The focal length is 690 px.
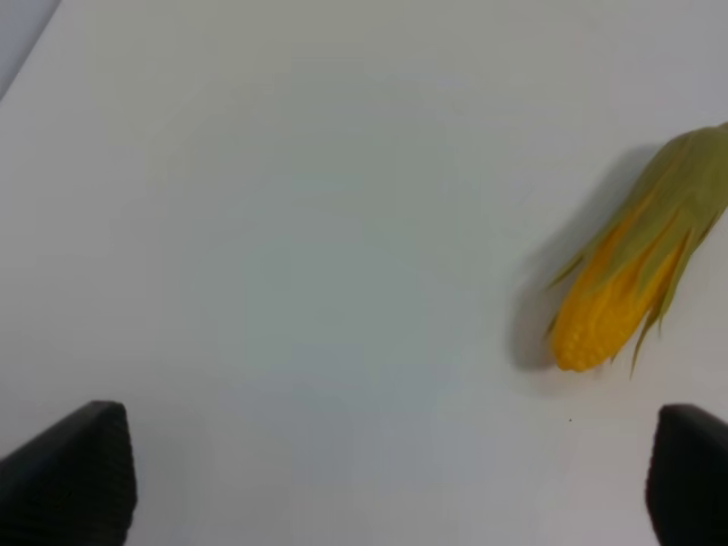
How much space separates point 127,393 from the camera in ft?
1.19

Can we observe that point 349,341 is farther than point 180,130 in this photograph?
No

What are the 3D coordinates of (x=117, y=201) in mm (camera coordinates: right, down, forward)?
(-144, -40, 411)

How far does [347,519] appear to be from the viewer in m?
0.33

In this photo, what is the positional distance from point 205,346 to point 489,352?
0.15 m

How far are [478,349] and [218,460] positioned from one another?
146 mm

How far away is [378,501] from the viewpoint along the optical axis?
1.105 feet

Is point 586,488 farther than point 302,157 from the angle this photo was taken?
No

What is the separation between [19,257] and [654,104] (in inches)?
15.51

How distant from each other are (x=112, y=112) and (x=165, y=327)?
0.15 m

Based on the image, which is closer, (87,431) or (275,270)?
(87,431)

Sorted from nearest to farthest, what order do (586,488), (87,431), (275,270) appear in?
(87,431) → (586,488) → (275,270)

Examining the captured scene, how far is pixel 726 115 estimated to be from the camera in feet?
1.44

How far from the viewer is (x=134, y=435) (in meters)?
0.35

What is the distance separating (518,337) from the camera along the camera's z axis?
0.38 m

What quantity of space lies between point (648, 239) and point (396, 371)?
0.468 ft

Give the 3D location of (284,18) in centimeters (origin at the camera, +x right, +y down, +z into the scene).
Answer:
(-5.3, -17.1, 47.6)

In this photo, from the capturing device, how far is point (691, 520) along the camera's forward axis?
0.348 feet

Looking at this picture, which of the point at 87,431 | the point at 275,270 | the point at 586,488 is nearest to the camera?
the point at 87,431

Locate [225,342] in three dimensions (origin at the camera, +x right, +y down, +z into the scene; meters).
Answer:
(-0.074, 0.040, 0.375)

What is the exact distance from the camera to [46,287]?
388mm

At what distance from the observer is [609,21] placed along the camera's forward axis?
18.82 inches
